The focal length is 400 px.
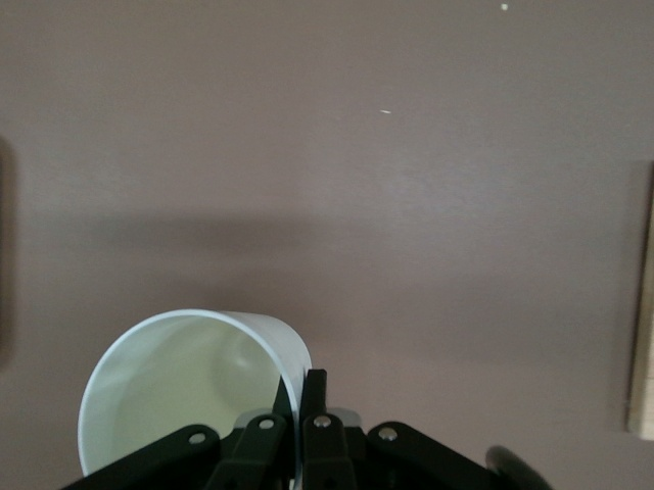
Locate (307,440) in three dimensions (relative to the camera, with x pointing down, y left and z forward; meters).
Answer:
(0.053, 0.006, 0.108)

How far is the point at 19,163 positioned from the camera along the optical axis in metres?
0.33

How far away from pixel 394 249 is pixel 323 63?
0.17 meters

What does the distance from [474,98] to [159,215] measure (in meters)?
0.28

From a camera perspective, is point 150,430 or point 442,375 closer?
point 150,430

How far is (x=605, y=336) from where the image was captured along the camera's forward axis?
33.9cm

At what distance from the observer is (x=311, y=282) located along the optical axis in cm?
33.8

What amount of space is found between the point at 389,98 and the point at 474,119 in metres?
0.07

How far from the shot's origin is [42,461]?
35.4 cm

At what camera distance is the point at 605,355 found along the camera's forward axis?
1.117ft

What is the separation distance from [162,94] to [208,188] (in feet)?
0.28

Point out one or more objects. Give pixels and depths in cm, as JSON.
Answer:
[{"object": "cup", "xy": [184, 394], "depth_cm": 18.9}]

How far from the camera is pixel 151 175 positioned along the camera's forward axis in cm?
33.2

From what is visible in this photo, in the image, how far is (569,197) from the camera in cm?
33.0

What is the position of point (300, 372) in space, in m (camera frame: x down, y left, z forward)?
(0.051, 0.012, 0.162)

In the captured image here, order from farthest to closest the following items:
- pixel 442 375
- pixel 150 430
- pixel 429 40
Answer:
pixel 442 375, pixel 429 40, pixel 150 430

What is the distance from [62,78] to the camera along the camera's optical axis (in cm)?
32.6

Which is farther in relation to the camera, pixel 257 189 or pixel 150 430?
pixel 257 189
